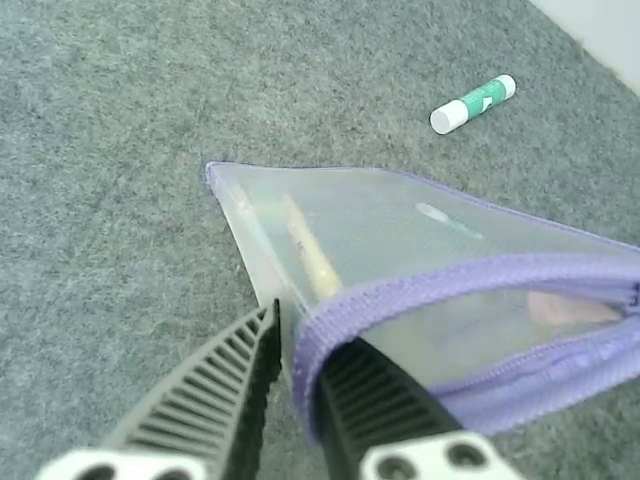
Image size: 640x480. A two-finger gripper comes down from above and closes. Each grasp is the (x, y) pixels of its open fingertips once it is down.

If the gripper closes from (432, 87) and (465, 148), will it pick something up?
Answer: Yes

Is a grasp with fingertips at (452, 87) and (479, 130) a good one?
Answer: Yes

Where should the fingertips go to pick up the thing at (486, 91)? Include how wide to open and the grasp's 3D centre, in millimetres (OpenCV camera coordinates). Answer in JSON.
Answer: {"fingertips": [[460, 83], [485, 126]], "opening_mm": 41, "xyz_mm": [130, -115, 382]}

